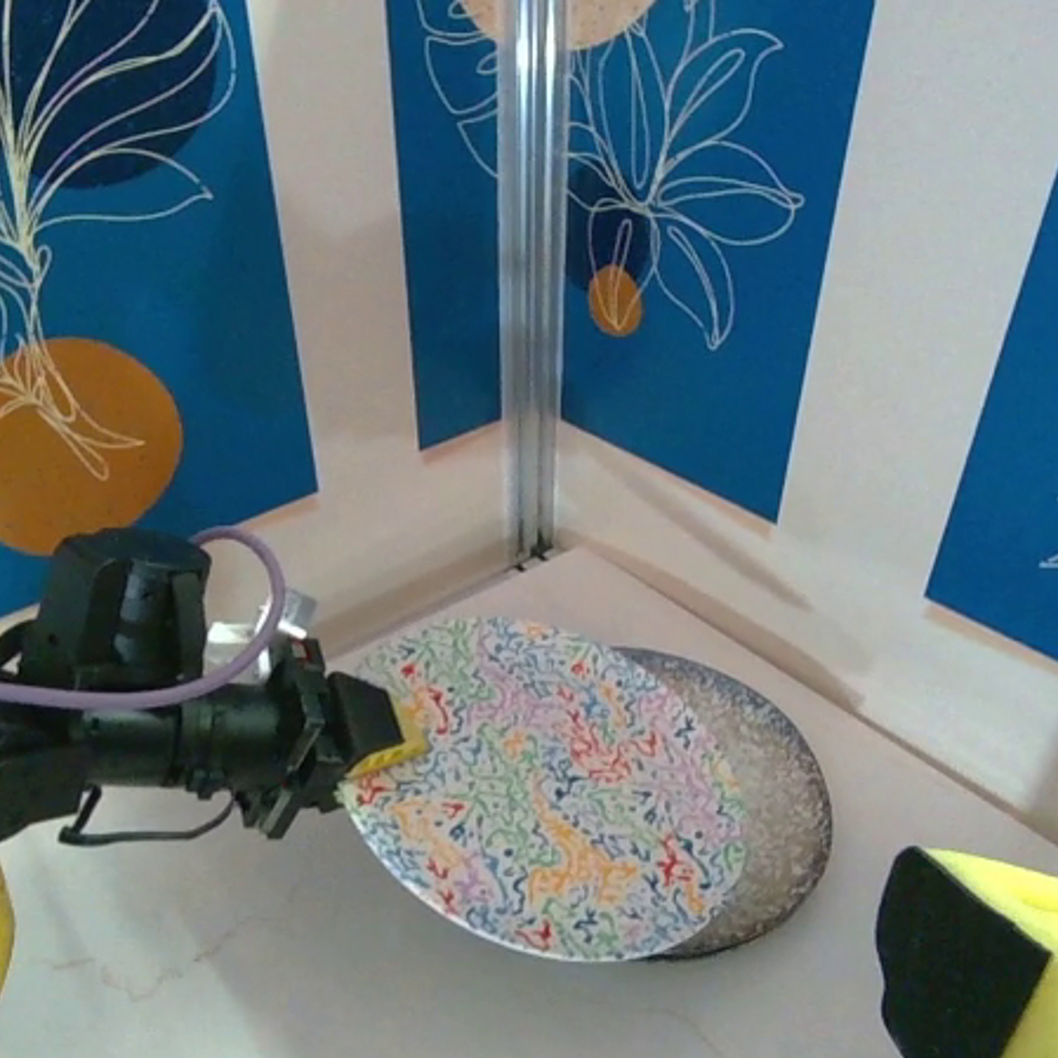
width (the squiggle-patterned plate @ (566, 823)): 8.2 inches
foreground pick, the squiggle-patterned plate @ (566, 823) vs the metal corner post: the squiggle-patterned plate
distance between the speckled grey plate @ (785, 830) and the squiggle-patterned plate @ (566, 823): 7.2 inches
